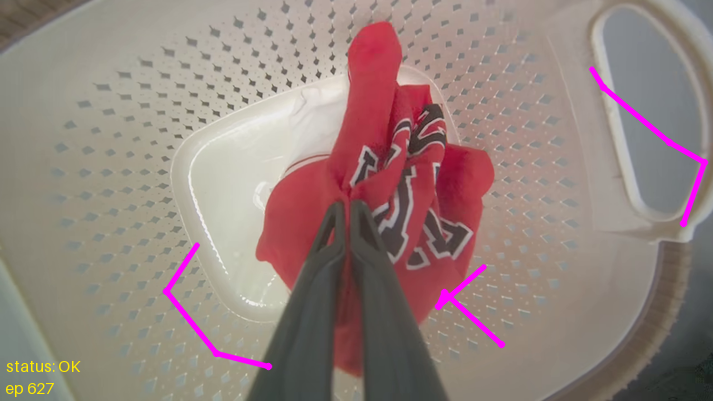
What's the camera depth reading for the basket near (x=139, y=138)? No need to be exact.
182 mm.
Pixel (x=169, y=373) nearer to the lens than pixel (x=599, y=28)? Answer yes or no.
No.
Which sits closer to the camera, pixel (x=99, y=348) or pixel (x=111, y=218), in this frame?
Pixel (x=99, y=348).
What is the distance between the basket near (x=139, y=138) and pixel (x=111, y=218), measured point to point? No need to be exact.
55 mm.
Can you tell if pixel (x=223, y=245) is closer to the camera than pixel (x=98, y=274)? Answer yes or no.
No.
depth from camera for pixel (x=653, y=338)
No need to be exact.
122 mm.
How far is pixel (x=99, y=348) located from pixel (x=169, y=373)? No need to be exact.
45 mm.
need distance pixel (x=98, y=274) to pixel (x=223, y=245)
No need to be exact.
108 mm.
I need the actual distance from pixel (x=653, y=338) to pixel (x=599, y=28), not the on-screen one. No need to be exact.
151 mm.
